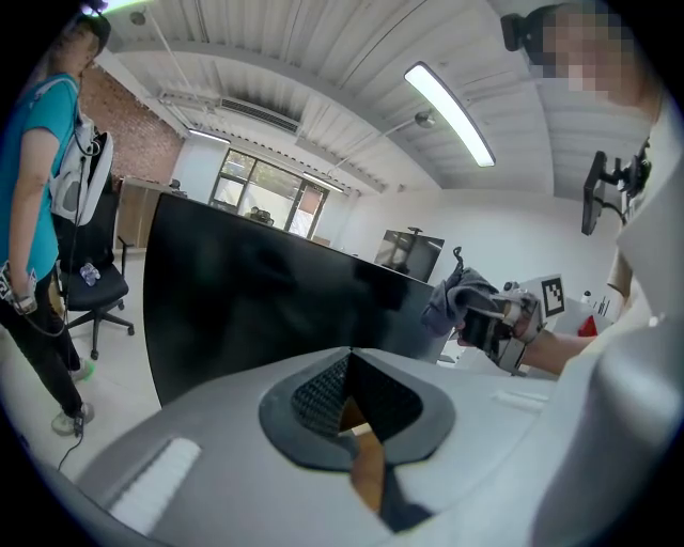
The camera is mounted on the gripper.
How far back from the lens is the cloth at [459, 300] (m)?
0.163m or so.
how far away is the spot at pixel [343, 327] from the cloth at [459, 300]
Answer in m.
roughly 0.139m
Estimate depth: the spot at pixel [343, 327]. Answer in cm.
The spot at pixel [343, 327] sits about 18.8cm away.
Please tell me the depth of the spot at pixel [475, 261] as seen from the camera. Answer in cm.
About 172.2cm.
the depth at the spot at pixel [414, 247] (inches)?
I'd say 84.9in.
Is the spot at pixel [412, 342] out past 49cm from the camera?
nope
